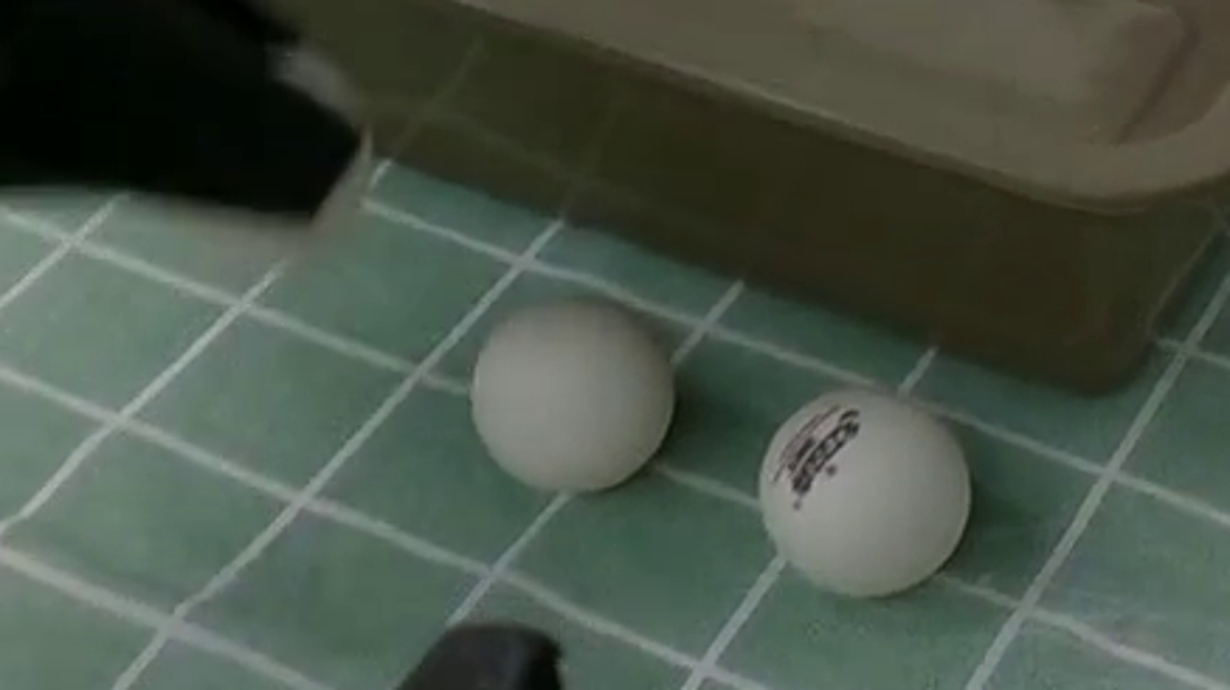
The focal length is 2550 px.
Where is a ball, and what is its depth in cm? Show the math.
Location: (862, 485)
Endpoints: (758, 492), (969, 492)
Apparent size = 969 - 758 = 211 px
Physical size ~ 4.0 cm
Depth = focal length * physical size / apparent size = 2550 * 4.0 / 211 = 48.3 cm
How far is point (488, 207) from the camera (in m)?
0.60
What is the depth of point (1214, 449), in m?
0.53
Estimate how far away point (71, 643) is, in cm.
50.3
